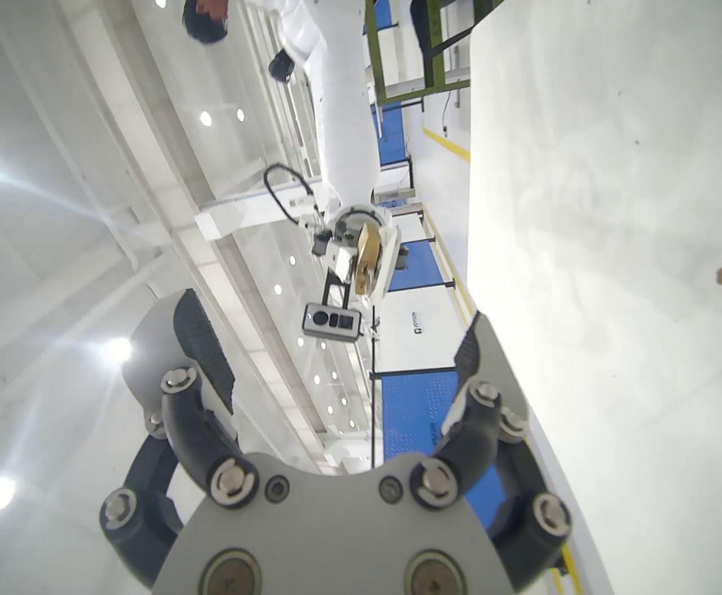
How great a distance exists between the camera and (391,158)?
5.763 metres

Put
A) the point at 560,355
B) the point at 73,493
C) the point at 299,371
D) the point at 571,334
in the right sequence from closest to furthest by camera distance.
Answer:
the point at 571,334 < the point at 560,355 < the point at 73,493 < the point at 299,371

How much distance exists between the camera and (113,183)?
292.9 centimetres

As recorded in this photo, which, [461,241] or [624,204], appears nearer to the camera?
[624,204]

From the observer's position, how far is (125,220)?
3061 millimetres

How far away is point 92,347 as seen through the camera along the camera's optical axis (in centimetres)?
265.2

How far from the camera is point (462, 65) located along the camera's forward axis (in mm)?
2064

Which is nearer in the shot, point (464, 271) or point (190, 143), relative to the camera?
point (464, 271)

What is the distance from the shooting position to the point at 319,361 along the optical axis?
5.984 metres

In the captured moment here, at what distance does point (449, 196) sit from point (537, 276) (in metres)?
3.378

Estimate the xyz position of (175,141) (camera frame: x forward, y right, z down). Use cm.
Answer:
(360.0, -229.2, -220.0)

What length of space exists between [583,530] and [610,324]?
173.1 cm

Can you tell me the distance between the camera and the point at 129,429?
2960 mm

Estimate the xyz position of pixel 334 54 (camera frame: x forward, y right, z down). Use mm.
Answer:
(324, -9, -310)

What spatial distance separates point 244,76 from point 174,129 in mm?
1868

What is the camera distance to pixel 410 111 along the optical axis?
190.68 inches

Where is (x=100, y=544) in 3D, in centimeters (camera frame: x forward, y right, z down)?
(253.7, -257.9, 261.4)

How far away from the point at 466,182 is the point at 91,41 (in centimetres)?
425.7

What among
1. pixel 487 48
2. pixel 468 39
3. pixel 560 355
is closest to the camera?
pixel 560 355

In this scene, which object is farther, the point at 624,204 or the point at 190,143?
the point at 190,143

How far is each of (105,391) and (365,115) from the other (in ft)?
12.158

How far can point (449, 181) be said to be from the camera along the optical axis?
10.639 ft

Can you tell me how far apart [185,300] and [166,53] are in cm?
519.2
